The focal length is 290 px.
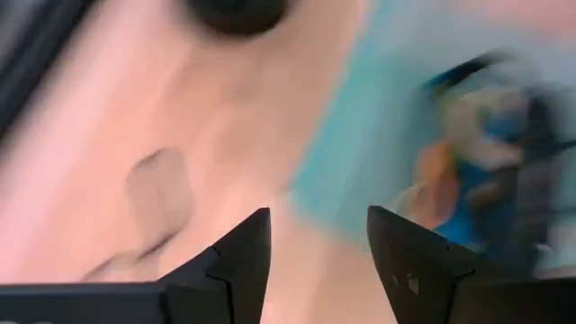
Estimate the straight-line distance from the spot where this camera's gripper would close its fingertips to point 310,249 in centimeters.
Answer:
13.4

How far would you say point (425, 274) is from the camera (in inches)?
2.70

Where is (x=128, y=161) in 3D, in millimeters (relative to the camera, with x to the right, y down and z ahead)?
(-142, -3, 253)

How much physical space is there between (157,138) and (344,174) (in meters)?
0.169

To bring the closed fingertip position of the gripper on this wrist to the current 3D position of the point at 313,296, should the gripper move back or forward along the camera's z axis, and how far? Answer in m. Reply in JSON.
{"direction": "forward", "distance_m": 0.114}

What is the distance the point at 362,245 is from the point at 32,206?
0.902 ft

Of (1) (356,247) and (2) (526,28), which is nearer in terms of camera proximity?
(1) (356,247)

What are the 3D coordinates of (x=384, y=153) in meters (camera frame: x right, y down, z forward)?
(0.083, -0.011, 0.258)

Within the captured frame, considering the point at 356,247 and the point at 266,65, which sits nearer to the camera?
the point at 356,247

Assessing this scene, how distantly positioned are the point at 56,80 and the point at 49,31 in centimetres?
4.7

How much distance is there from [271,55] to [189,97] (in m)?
0.089

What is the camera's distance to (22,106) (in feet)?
0.877

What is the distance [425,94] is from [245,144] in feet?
0.578

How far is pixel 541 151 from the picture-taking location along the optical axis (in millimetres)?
216

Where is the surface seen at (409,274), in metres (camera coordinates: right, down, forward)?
(0.031, 0.029, 0.076)

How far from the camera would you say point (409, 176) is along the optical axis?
252mm

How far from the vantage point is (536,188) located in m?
0.207

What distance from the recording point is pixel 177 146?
25.8 centimetres

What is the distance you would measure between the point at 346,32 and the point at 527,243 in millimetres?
237

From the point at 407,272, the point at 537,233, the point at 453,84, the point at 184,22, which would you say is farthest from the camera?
the point at 184,22

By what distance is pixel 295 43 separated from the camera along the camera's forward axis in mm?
291

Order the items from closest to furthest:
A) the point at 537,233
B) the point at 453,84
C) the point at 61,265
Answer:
the point at 537,233, the point at 61,265, the point at 453,84

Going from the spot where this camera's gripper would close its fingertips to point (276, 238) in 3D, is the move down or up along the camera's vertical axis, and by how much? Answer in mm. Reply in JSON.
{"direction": "down", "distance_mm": 40}

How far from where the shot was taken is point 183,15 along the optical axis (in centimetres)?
29.8

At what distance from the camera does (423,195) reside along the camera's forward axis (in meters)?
0.237

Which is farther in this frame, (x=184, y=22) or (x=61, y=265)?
(x=184, y=22)

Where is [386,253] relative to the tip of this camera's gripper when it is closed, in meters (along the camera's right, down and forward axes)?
(0.019, 0.008, -0.021)
